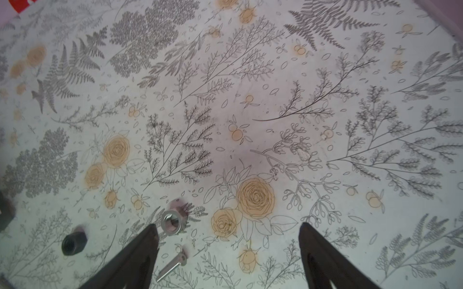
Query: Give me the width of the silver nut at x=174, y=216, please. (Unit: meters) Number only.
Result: 0.029
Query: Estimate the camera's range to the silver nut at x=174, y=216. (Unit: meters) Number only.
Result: 0.180
